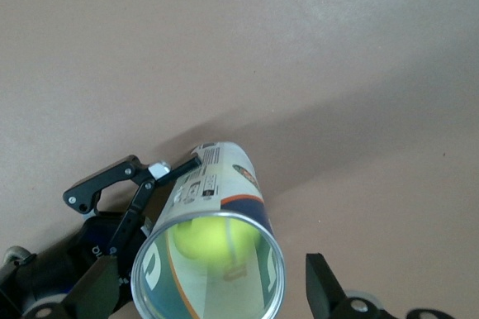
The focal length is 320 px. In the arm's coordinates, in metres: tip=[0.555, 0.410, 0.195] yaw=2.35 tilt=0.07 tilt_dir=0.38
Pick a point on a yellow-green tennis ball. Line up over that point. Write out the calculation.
Yellow-green tennis ball: pixel (213, 240)
Spot straight below the gripper: (226, 166)
Gap right in the image ≈ -0.006 m
Gap up in the image ≈ -0.024 m
Image right, in the arm's axes = (cos(yaw), sin(yaw)) = (cos(2.35), sin(2.35)) = (-0.703, 0.711)
Image up, in the arm's axes = (-sin(yaw), cos(yaw)) = (-0.711, -0.703)
Move = gap right × image right + gap up × image up = -0.006 × (-0.703, 0.711) + (-0.024) × (-0.711, -0.703) = (0.021, 0.013) m
Goal = tip + move = (0.555, 0.410) + (0.021, 0.013) = (0.576, 0.423) m
Distance to move = √(0.021² + 0.013²) = 0.025 m
Already lined up (within 0.02 m)? 0.025 ≥ 0.02, so no
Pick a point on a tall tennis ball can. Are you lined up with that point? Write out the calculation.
Tall tennis ball can: pixel (208, 269)
Spot straight below the gripper: (226, 166)
Gap right in the image ≈ -0.008 m
Gap up in the image ≈ -0.038 m
Image right, in the arm's axes = (cos(yaw), sin(yaw)) = (cos(2.35), sin(2.35)) = (-0.703, 0.711)
Image up, in the arm's axes = (-sin(yaw), cos(yaw)) = (-0.711, -0.703)
Move = gap right × image right + gap up × image up = -0.008 × (-0.703, 0.711) + (-0.038) × (-0.711, -0.703) = (0.033, 0.021) m
Goal = tip + move = (0.555, 0.410) + (0.033, 0.021) = (0.588, 0.431) m
Distance to move = √(0.033² + 0.021²) = 0.039 m
Lined up (within 0.02 m)? 0.039 ≥ 0.02, so no
